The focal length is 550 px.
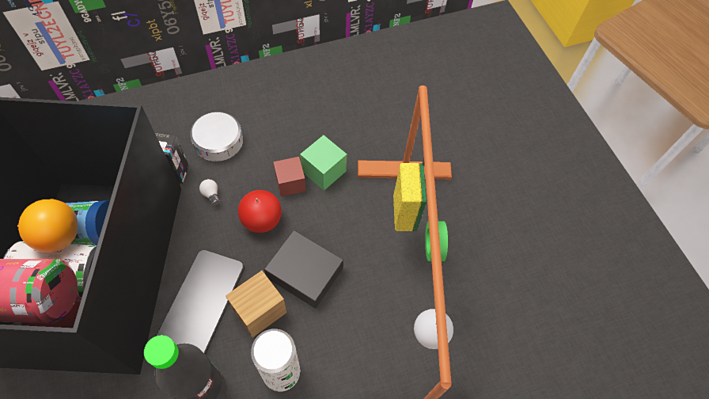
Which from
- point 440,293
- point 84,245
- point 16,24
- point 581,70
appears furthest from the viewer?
point 581,70

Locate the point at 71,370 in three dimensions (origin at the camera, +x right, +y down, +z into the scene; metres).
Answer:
(-0.391, 0.235, 0.753)

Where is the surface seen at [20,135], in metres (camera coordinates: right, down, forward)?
(-0.478, -0.091, 0.779)

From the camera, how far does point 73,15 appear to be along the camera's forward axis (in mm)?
984

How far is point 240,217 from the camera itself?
0.84 meters

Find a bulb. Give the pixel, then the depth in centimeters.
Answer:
(210, 191), 87.9 centimeters

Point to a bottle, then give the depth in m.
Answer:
(183, 370), 0.598 m

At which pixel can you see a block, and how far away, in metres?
(290, 176), 0.877 metres

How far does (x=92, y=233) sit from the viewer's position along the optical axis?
0.71 meters

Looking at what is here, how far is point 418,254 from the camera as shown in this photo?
2.845 feet

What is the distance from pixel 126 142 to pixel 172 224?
0.510ft

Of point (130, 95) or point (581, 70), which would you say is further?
point (581, 70)

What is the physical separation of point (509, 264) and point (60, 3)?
88.7 cm

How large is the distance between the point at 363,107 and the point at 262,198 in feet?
0.94

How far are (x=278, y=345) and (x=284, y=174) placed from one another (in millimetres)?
310

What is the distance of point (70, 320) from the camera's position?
743 mm

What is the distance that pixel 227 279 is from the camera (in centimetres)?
82.5

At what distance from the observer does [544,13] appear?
2270 mm

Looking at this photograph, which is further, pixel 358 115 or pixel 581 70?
pixel 581 70

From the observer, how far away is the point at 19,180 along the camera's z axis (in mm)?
783
